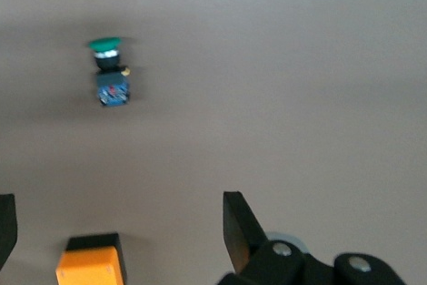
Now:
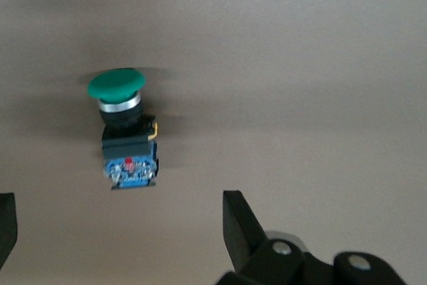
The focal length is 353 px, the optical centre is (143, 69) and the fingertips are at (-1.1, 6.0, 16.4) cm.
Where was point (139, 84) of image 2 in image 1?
[118, 42]
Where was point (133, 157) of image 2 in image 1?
[114, 86]
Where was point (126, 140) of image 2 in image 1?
[110, 75]
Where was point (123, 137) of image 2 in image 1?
[108, 72]
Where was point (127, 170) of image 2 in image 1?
[111, 94]
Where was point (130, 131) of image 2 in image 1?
[112, 69]
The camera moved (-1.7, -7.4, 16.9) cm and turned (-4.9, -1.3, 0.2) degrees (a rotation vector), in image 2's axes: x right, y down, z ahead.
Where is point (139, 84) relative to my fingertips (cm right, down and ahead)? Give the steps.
Same point in image 1: (118, 42)
Lens distortion: small
Corrected for the turn = (118, 42) rotated by (4.9, 1.3, -0.2) degrees = (126, 11)
Parallax in y = 11 − 84 = -73 px
Pixels from centre = 11 − 69 = -58 px
Depth = (focal length × move down − pixels from centre × move ahead) ÷ parallax = (353 × (-7.4) − (-58) × 16.9) ÷ (-73) = (-2612.2 − (-980.2)) ÷ (-73) = -1632 ÷ (-73) = 22.4 cm
Right of the camera = (x − centre x) × depth ÷ focal length = (139 − 143) × 22.4 ÷ 353 = -0.3 cm
Down from the camera = (y − centre y) × depth ÷ focal length = (84 − 69) × 22.4 ÷ 353 = 1.0 cm
Offset = (right, down, depth) − fingertips = (-0.3, 1.0, 22.4) − (-1.1, 6.0, 16.4) = (0.8, -5.0, 6.0) cm
Between the fingers? no
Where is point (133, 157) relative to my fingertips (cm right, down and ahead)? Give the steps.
Same point in image 1: (114, 86)
Lens distortion: small
Corrected for the turn = (114, 86) rotated by (4.9, 1.3, -0.2) degrees = (122, 56)
Parallax in y = 56 − 157 = -101 px
Pixels from centre = 56 − 69 = -13 px
Depth = (focal length × move down − pixels from centre × move ahead) ÷ parallax = (353 × (-7.4) − (-13) × 16.9) ÷ (-101) = (-2612.2 − (-219.7)) ÷ (-101) = -2392.5 ÷ (-101) = 23.7 cm
Right of the camera = (x − centre x) × depth ÷ focal length = (133 − 143) × 23.7 ÷ 353 = -0.7 cm
Down from the camera = (y − centre y) × depth ÷ focal length = (157 − 69) × 23.7 ÷ 353 = 5.9 cm
Offset = (right, down, depth) − fingertips = (-0.7, 5.9, 23.7) − (-1.1, 6.0, 16.4) = (0.4, -0.1, 7.3) cm
Between the fingers? no
